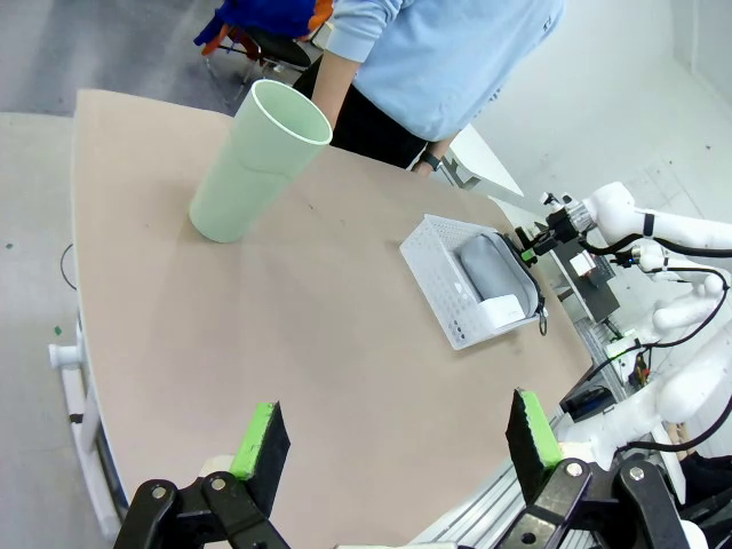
Tell me whether pixel [660, 406] is closer to the camera than pixel [705, 133].
yes
How far back from the lens is pixel [166, 47], in m?
Somewhere near 2.00 metres.
Let me know the depth of pixel [629, 277]. (Unit: m)
Approximately 3.01 metres.
how far away is pixel [332, 415] from the camera in this shot
(Unit: m)
0.40 metres, roughly.
Check: pixel [436, 62] nearer than 2 metres to camera?
yes
Is pixel [678, 466] at less than 0.69 metres from the camera?
no
